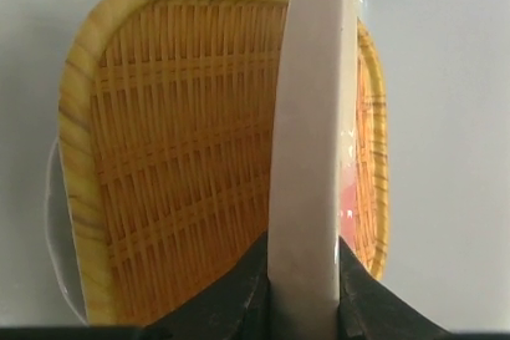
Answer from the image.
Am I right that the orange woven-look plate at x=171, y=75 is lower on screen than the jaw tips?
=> No.
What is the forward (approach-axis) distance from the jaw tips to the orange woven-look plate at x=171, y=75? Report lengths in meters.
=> Looks like 0.073m.
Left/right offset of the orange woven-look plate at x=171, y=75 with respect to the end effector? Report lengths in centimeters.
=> It's 5.2cm left.
